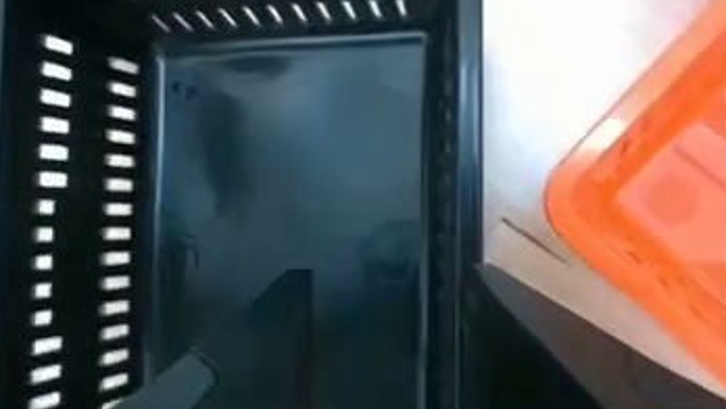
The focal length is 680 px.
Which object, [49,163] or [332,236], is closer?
[49,163]

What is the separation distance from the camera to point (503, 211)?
0.181m

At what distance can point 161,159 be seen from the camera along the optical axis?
7.87 inches

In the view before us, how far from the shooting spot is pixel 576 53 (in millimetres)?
179

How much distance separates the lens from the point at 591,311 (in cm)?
17.6

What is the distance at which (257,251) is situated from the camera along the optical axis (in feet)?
0.632

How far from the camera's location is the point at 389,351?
183mm

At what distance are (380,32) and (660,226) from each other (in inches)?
3.43

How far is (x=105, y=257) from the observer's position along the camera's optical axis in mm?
182

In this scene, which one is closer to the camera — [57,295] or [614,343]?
[614,343]

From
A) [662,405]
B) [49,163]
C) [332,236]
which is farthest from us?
[332,236]

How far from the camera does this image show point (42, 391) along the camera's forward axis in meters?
0.160

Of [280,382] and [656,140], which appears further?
[656,140]

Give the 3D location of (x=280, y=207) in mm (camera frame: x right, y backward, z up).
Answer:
(-24, -192, -1)

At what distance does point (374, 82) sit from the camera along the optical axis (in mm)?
187

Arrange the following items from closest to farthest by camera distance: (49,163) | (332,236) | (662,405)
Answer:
1. (662,405)
2. (49,163)
3. (332,236)

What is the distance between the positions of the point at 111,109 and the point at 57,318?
0.059m

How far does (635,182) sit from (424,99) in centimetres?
5.7

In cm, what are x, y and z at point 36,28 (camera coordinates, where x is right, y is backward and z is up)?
(-8.0, -16.0, 4.3)

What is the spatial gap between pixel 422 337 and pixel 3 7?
132 mm

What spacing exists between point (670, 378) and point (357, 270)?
0.394ft

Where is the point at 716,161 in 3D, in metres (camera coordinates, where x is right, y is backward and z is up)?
(0.085, -0.167, 0.010)
